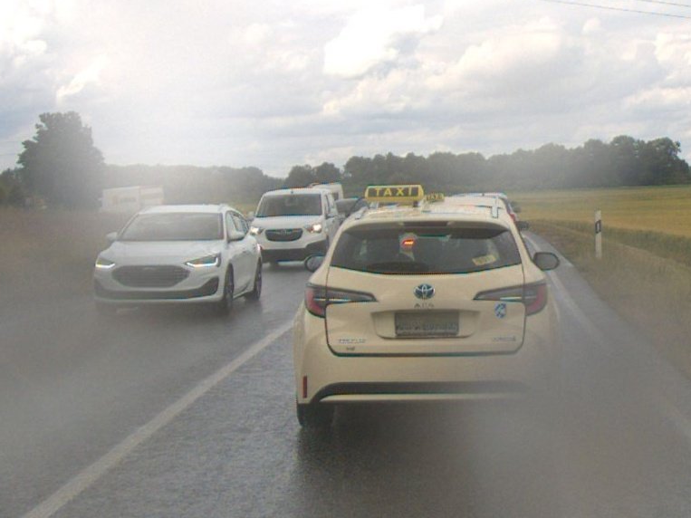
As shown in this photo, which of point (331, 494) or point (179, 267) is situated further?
point (179, 267)

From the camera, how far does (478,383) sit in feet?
28.5

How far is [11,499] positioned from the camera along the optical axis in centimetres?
779

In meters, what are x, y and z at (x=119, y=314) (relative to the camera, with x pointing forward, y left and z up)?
(20.28, 3.07, -0.72)

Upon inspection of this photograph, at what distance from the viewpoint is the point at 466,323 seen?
28.9 ft

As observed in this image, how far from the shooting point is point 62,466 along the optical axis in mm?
8539

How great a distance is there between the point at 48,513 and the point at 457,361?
8.50 feet

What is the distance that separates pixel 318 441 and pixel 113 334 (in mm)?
8321

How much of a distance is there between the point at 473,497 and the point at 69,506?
2024mm

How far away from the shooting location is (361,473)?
340 inches

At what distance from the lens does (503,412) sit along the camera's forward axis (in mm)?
9093

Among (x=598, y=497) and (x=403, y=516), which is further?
(x=403, y=516)

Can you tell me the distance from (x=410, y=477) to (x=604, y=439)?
1623mm

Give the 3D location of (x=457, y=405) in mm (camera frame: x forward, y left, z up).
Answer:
(8700, -667, -825)

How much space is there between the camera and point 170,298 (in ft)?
65.6

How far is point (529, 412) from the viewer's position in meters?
9.63

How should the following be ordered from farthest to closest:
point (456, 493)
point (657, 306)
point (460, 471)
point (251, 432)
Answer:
point (657, 306) > point (251, 432) > point (460, 471) > point (456, 493)

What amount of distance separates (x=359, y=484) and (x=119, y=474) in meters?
1.34

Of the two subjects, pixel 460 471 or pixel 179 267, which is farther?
pixel 179 267

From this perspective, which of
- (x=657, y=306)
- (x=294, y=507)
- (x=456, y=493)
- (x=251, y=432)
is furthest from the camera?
(x=657, y=306)

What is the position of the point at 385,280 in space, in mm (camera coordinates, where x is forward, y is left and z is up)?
(8822, -239, -122)

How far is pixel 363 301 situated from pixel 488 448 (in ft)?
3.74

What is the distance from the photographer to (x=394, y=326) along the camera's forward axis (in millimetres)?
8768
